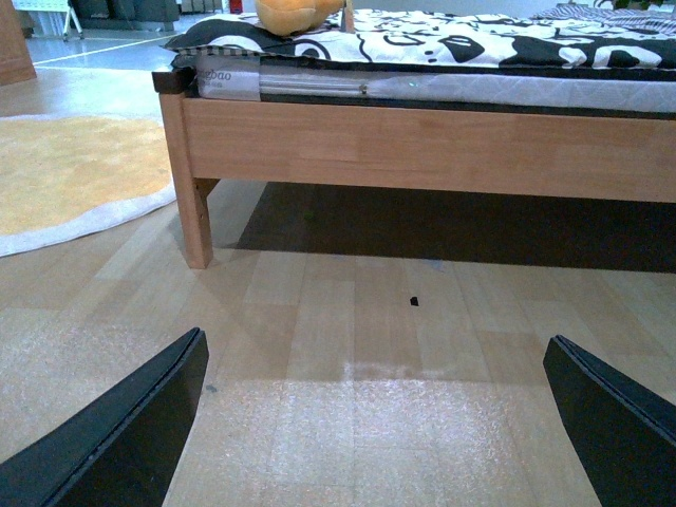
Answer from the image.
Is the breadth of the white tag at 230,78 smaller than 16 cm?
yes
I'm curious how long the white tag at 230,78 is. Use cm.
11.8 cm
